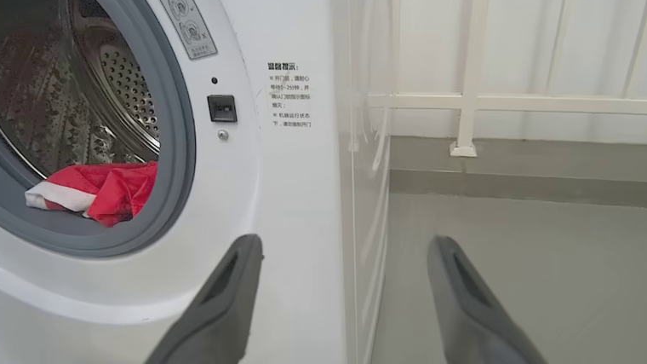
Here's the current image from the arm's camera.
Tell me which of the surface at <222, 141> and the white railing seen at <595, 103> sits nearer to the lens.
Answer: the surface at <222, 141>
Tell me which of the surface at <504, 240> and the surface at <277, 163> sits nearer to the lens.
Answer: the surface at <277, 163>
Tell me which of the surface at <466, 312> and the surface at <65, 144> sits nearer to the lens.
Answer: the surface at <466, 312>
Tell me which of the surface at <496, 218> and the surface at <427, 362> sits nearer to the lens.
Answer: the surface at <427, 362>
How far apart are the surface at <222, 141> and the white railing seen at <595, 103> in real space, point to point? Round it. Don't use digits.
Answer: one hundred fifteen centimetres
